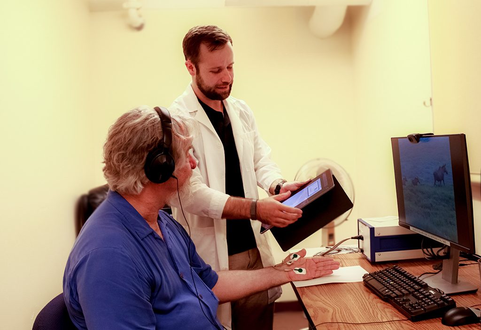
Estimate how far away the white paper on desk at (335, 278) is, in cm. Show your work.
Endpoints: (293, 282), (363, 275)
Real size ≈ 25.4 cm
Size in pixels = sqrt((363 - 293)^2 + (282 - 275)^2) = 70 px
Focal length ≈ 420 px
Distance from the camera = focal length * real size / size in pixels = 420 * 25.4 / 70 = 152.4 cm
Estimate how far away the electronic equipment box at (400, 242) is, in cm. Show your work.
Endpoints: (362, 250), (442, 244)
Real size ≈ 31.7 cm
Size in pixels = sqrt((442 - 362)^2 + (250 - 244)^2) = 80 px
Distance from the camera = focal length * real size / size in pixels = 420 * 31.7 / 80 = 166.4 cm
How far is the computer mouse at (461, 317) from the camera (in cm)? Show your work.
Endpoints: (441, 318), (480, 313)
Real size ≈ 10.2 cm
Size in pixels = sqrt((480 - 441)^2 + (318 - 313)^2) = 39 px
Distance from the camera = focal length * real size / size in pixels = 420 * 10.2 / 39 = 109.8 cm
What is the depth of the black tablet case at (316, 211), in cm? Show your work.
Endpoints: (272, 233), (342, 187)
Real size ≈ 30.8 cm
Size in pixels = sqrt((342 - 272)^2 + (233 - 187)^2) = 84 px
Distance from the camera = focal length * real size / size in pixels = 420 * 30.8 / 84 = 154.0 cm
